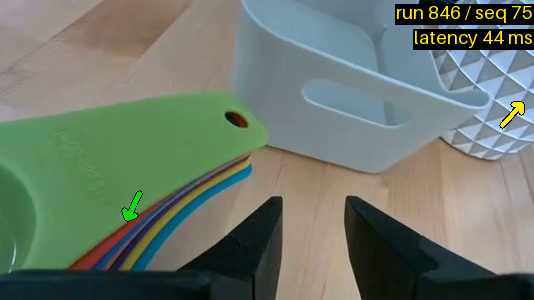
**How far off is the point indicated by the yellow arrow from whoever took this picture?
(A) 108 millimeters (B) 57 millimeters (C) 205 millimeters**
C

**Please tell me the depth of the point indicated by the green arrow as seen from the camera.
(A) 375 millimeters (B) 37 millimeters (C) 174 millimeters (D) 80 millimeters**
D

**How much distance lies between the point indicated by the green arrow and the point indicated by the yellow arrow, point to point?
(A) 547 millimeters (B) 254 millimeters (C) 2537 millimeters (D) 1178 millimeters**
B

